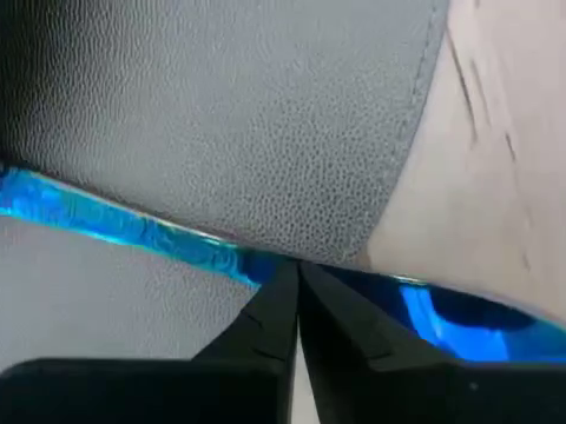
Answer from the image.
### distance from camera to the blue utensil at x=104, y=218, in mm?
Roughly 102 millimeters.

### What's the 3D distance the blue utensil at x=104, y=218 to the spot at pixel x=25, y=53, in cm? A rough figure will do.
Roughly 5 centimeters.

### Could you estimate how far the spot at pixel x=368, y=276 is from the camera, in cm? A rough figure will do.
Roughly 10 centimeters.

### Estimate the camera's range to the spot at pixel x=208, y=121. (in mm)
Roughly 95 millimeters.

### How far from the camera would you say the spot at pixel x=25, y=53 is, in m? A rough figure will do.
Roughly 0.09 meters.

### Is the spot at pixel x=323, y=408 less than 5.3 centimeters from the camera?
Nope.

